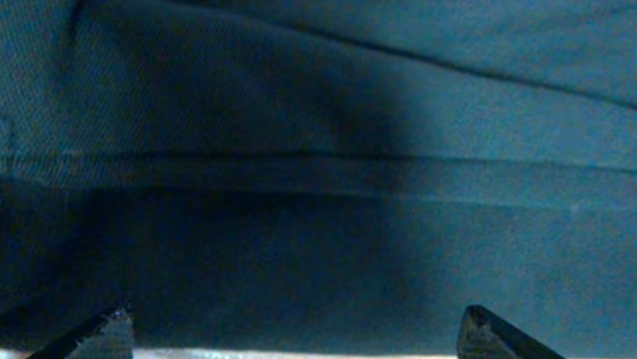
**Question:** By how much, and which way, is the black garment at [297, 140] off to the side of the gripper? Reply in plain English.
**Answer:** For the black garment: 0.4 cm right.

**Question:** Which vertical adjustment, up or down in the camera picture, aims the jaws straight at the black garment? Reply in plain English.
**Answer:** Nudge it up.

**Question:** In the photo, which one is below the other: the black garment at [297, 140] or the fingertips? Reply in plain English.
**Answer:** The fingertips appear below the black garment at [297, 140] in the photo.

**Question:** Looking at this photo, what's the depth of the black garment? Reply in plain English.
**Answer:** Around 12.3 cm.

